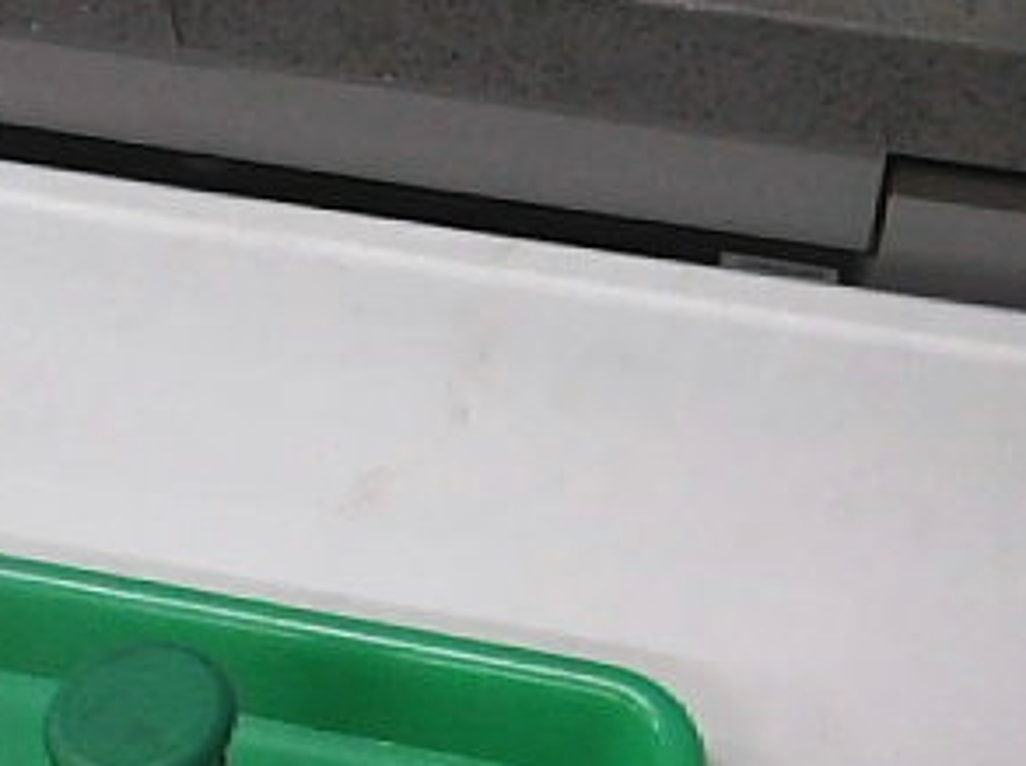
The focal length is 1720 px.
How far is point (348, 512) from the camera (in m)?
0.495
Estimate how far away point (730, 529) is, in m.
0.491
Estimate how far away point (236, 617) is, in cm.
43.4
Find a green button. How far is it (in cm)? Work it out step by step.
Pixel: (138, 725)
Endpoints: (47, 725), (232, 725)
Size in the image = 232 − 47 = 185 px
Real size ≈ 3.7 cm
Depth = focal length × real size ÷ size in the image = 1720 × 3.7 ÷ 185 = 34.4 cm
